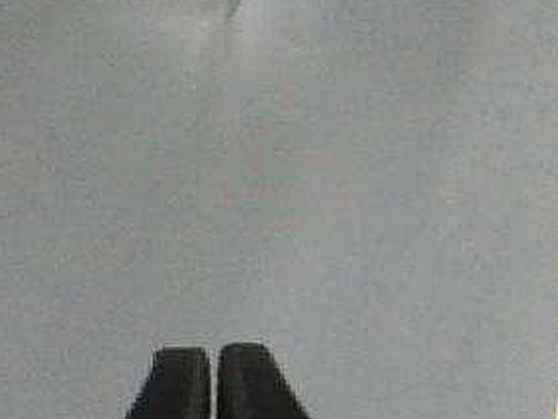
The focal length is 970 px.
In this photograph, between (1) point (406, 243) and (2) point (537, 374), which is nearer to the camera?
(2) point (537, 374)

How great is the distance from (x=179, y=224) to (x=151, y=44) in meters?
0.451

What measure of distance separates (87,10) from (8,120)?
331mm

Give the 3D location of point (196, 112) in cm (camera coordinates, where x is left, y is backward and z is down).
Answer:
(14.0, -163.3, -16.5)

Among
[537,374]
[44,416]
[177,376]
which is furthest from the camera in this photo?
[537,374]

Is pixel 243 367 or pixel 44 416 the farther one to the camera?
pixel 44 416

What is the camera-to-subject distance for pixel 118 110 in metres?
1.627

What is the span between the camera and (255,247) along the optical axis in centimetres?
143.2

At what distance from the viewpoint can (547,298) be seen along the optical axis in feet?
4.592

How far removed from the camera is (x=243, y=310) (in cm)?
135.2

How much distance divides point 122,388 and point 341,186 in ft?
1.607

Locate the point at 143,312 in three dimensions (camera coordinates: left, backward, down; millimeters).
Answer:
(188, -1339, 143)

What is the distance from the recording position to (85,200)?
1.478 metres

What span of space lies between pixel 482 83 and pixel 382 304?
54.1cm

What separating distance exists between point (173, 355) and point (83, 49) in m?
1.692

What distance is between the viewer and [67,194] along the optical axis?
1485 mm

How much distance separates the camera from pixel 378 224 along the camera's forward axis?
1.480 metres

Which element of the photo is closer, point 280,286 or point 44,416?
point 44,416

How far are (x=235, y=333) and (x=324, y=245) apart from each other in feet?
0.683

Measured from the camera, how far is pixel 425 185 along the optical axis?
1541 millimetres

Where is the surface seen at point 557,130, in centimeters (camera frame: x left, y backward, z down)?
(-46.0, -164.8, -13.3)

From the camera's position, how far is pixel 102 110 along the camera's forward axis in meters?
1.625

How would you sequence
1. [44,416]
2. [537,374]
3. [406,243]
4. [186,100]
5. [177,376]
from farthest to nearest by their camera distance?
[186,100] > [406,243] > [537,374] > [44,416] > [177,376]
